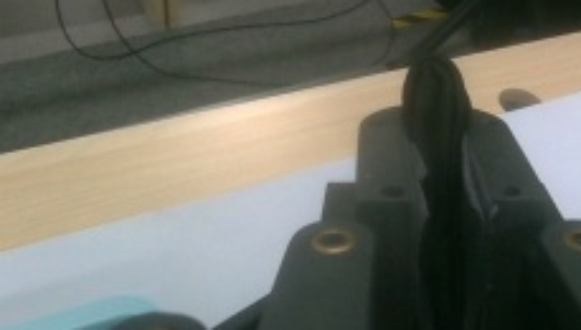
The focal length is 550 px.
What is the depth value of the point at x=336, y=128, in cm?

47.1 cm

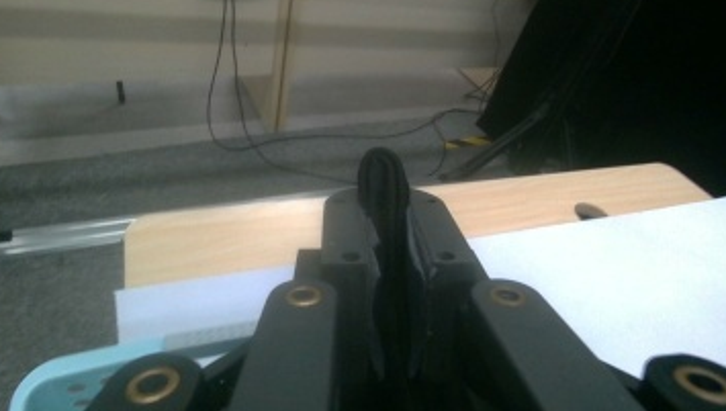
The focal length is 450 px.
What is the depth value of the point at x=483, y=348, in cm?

6.7 cm

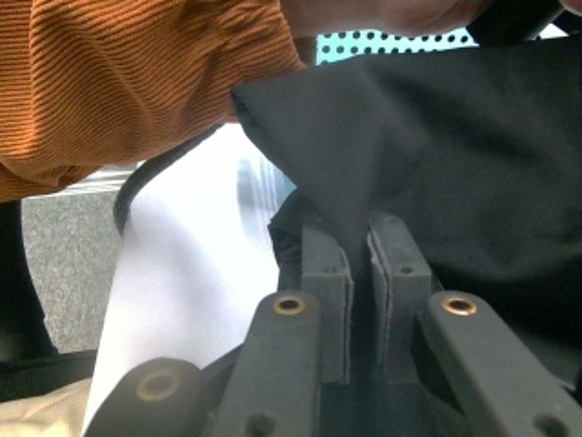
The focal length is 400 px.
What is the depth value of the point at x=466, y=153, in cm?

15.2 cm

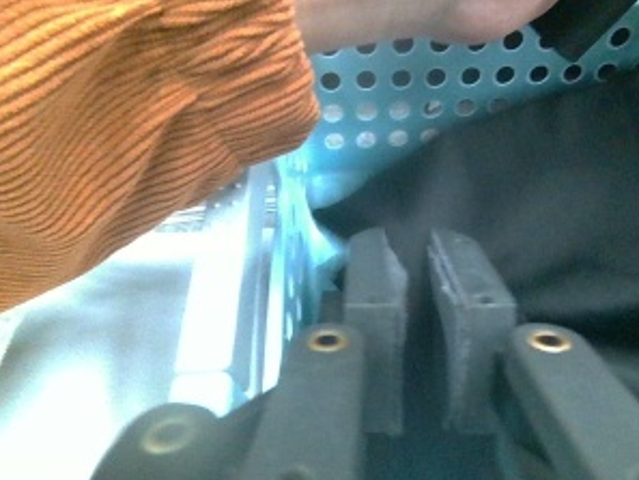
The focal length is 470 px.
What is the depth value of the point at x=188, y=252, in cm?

23.2 cm

